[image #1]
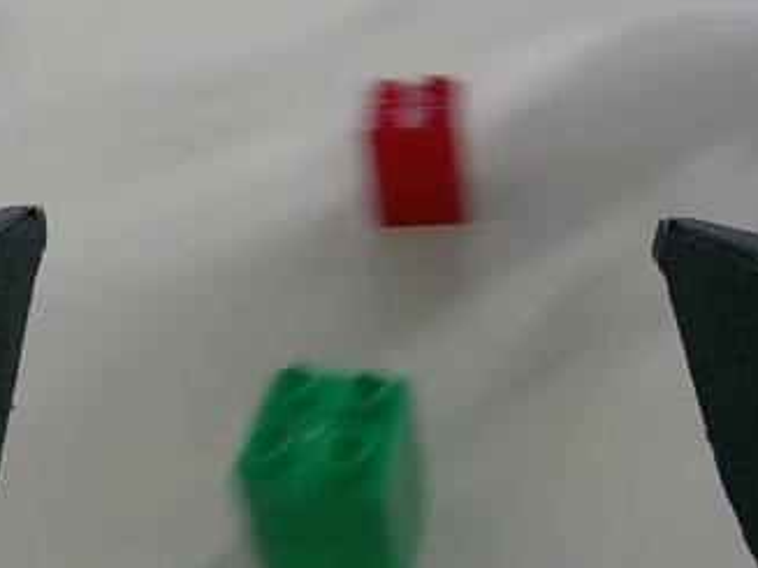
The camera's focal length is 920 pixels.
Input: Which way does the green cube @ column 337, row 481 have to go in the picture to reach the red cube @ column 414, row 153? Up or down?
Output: Up
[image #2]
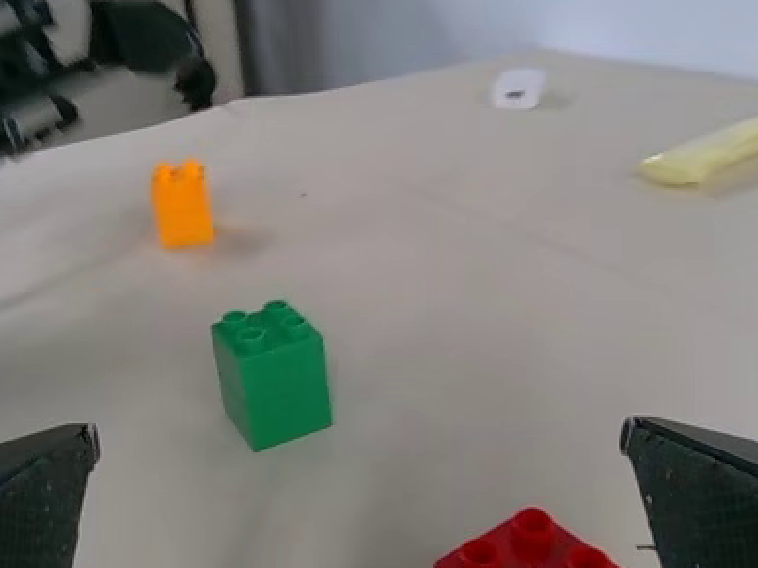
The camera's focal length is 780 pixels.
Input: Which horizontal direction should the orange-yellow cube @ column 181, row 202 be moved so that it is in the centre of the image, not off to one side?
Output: Right
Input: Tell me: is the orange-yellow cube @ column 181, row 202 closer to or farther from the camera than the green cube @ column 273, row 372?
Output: Farther
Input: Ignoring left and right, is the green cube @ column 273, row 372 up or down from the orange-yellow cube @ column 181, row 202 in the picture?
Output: Down
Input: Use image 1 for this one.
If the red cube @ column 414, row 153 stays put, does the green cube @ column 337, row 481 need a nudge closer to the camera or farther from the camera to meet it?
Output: Farther
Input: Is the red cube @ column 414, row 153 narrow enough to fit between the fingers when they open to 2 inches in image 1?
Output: Yes
